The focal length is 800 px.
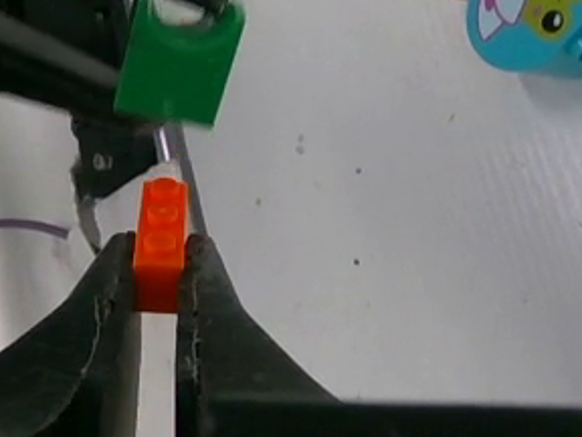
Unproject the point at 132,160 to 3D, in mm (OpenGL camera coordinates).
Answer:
(-95, 34, -465)

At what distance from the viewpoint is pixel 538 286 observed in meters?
0.29

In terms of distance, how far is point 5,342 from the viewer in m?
0.64

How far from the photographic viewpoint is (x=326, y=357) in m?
0.37

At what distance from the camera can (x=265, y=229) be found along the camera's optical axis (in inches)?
15.50

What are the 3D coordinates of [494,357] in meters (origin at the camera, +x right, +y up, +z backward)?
(0.073, -0.050, -0.304)

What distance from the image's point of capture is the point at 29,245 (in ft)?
1.99

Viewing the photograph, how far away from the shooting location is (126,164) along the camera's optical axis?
0.47 m

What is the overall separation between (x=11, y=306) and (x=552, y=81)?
0.49 metres

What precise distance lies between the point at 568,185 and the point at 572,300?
39 mm

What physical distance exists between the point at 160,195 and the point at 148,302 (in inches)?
0.84

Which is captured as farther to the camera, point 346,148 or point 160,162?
point 160,162

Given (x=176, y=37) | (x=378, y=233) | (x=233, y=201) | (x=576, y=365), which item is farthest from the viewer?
(x=233, y=201)

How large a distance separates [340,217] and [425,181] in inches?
1.89

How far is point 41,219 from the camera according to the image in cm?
59.0

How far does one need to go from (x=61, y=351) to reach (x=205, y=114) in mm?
46

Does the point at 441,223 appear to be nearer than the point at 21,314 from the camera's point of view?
Yes

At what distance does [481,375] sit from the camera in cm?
30.8

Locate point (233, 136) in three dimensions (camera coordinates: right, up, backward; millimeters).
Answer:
(-30, 43, -411)

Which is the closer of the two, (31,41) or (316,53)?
(31,41)

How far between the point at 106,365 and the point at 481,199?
24.0 cm

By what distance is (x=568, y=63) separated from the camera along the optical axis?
0.26 m

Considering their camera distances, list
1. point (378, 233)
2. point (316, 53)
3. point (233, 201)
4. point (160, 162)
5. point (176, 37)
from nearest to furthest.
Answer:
point (176, 37) → point (378, 233) → point (316, 53) → point (233, 201) → point (160, 162)
